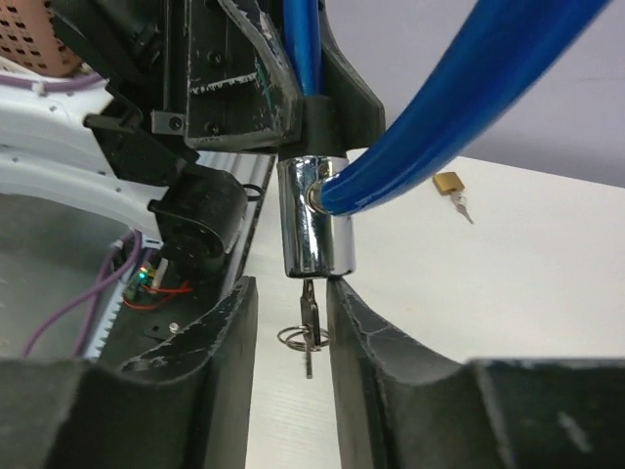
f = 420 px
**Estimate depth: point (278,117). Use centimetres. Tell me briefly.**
The estimated depth of point (278,117) from the camera is 13.6cm.

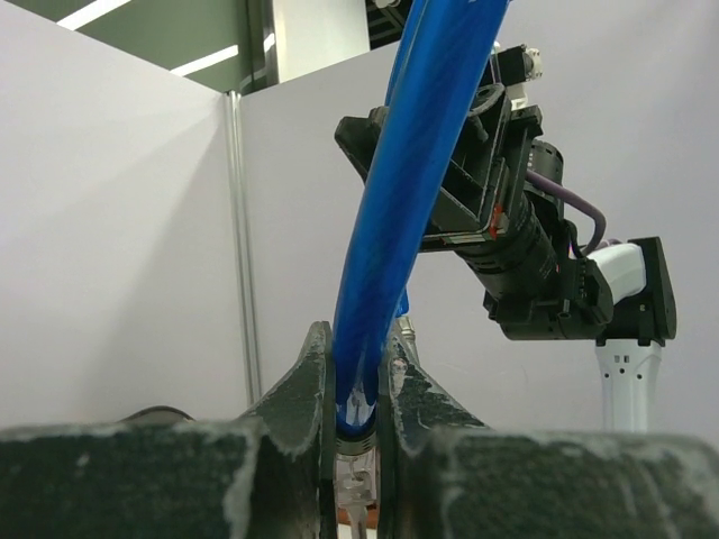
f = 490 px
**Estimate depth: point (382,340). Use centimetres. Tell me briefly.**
The estimated depth of point (382,340) from the camera is 10.5cm.

